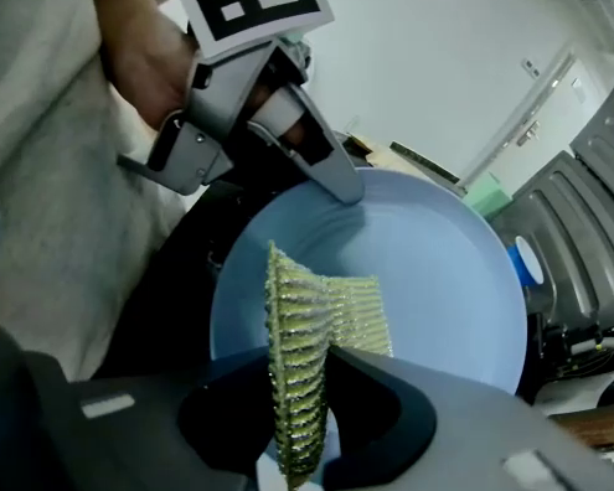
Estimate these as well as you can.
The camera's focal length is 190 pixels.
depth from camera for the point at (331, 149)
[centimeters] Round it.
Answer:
12 centimeters
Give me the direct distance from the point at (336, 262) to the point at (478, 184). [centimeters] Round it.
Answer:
32 centimeters
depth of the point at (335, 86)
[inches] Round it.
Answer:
58 inches
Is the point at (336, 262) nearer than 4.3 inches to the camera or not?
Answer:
No
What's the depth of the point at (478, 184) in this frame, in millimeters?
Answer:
257 millimeters
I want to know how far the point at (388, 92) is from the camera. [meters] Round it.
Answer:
1.36 meters
